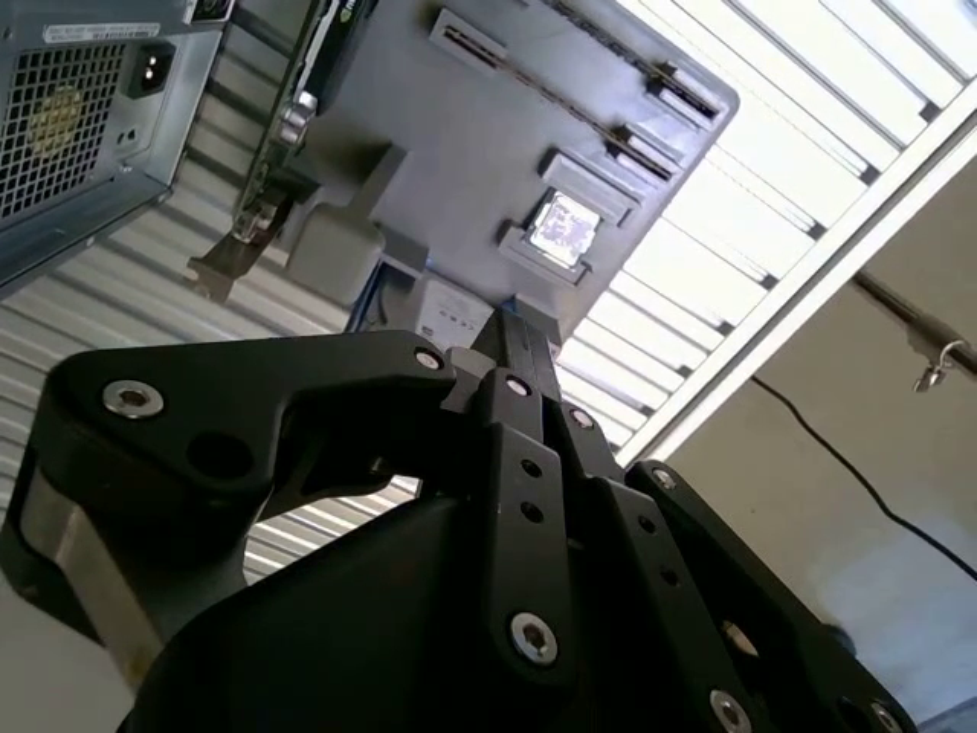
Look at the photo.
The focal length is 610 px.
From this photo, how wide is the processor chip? 0.036 m
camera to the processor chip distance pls 0.346 m
